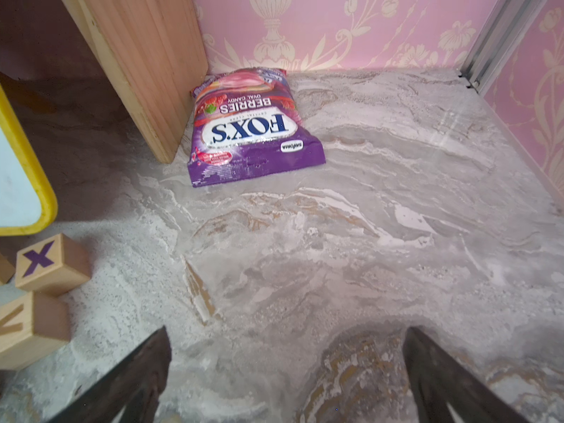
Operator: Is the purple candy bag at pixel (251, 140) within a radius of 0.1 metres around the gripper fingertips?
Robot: No.
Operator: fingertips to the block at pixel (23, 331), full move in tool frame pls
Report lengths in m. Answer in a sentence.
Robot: In the end effector's own frame, reaching the block at pixel (23, 331) takes a move of 0.156 metres left, 0.037 metres down and 0.032 metres forward.
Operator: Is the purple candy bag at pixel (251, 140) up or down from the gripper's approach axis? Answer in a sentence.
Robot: In gripper coordinates, pointing straight at the purple candy bag at pixel (251, 140) requires the gripper to move up.
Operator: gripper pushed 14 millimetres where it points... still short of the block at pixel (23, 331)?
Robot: Yes.
